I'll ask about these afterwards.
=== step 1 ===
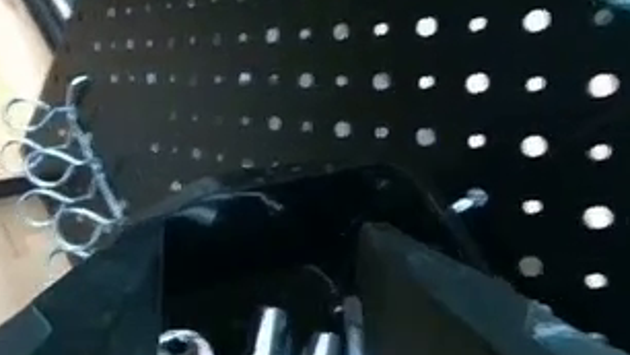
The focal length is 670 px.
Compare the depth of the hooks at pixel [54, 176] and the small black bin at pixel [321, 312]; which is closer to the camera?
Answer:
the small black bin
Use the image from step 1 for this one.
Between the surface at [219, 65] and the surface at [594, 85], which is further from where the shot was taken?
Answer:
the surface at [219, 65]
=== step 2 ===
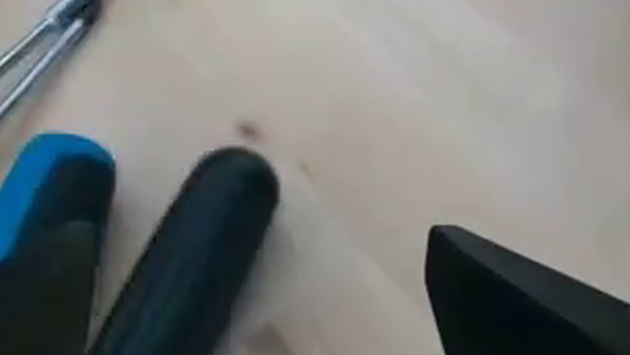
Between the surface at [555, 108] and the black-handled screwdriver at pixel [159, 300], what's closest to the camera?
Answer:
the black-handled screwdriver at pixel [159, 300]
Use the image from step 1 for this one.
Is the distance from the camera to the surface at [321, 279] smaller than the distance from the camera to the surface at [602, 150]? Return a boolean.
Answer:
false
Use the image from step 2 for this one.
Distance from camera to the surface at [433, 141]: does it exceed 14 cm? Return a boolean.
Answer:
true
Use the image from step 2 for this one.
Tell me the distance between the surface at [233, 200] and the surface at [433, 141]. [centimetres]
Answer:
around 7.0 cm
